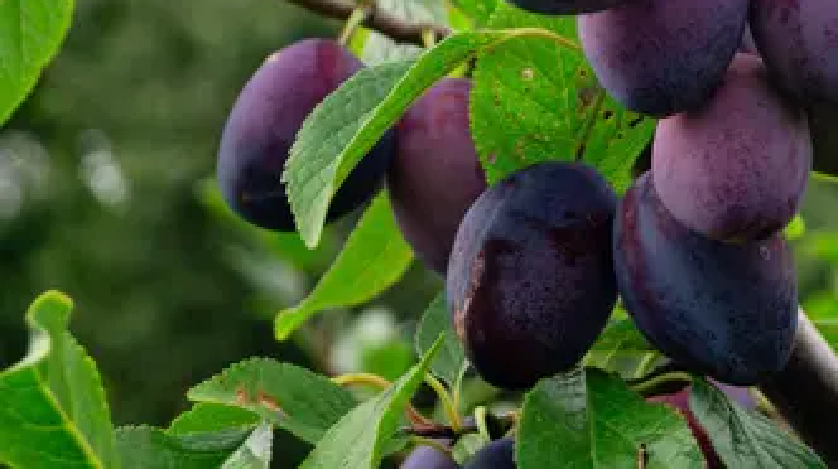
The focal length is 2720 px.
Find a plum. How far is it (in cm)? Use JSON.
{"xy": [533, 273], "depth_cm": 52.4}
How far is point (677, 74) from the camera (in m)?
0.49
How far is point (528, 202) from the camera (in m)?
0.53
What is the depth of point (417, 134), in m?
0.59
